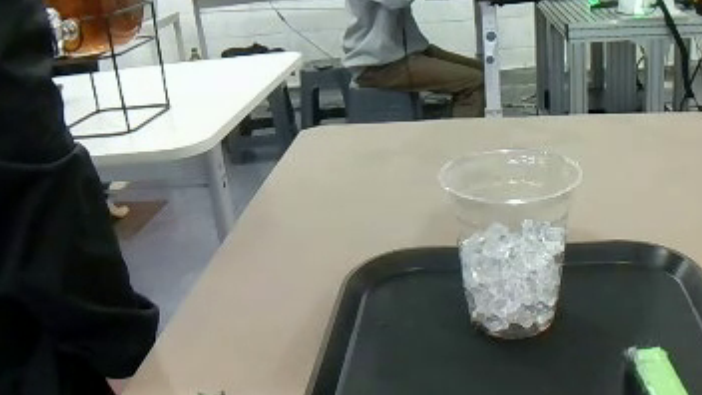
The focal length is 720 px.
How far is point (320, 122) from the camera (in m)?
3.41
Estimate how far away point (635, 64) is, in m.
2.58
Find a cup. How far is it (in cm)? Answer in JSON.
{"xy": [521, 210], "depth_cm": 41.6}
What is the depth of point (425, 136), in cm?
87.4
